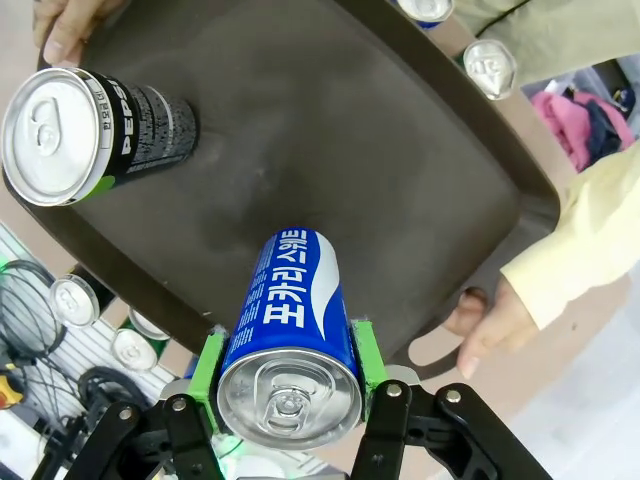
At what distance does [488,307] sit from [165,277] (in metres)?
0.274

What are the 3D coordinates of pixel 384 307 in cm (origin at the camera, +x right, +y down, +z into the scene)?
(5.6, 5.1, 30.6)

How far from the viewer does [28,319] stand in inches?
23.44

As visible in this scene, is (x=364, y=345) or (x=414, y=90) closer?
(x=364, y=345)

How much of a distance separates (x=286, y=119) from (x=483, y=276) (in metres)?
0.210

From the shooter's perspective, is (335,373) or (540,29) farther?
(540,29)

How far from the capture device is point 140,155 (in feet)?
0.497

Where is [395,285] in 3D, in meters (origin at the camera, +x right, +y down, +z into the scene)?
(0.063, 0.032, 0.298)

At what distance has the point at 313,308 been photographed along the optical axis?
129mm

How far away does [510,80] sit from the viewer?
25.2 centimetres

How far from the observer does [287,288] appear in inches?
5.46

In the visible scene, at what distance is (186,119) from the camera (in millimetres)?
214

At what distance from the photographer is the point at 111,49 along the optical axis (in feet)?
0.700

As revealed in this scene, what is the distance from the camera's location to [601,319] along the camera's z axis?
19.41 inches

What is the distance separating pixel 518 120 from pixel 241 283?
14.76 inches

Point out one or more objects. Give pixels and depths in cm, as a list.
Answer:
- Pepsi can [91,135]: 11.0 cm
- tray [330,149]: 25.5 cm
- blue can [289,320]: 11.9 cm

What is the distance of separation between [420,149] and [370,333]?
174 millimetres
